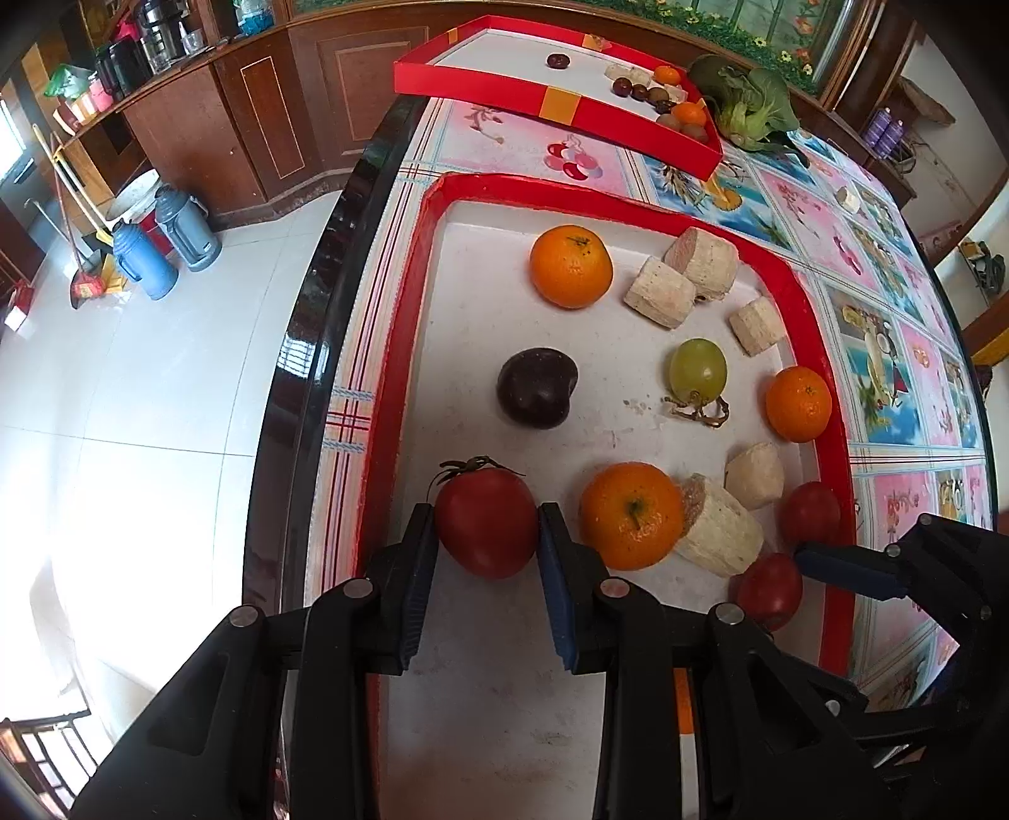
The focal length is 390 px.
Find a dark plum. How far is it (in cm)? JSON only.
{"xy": [536, 386], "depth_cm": 12.5}
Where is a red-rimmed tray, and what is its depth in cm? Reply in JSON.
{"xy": [403, 352], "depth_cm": 12.9}
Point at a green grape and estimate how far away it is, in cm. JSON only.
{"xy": [697, 369], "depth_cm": 13.5}
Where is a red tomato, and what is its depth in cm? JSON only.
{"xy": [487, 521], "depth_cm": 10.5}
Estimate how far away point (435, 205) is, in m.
0.15
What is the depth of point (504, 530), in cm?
10.6
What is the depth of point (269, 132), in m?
0.88
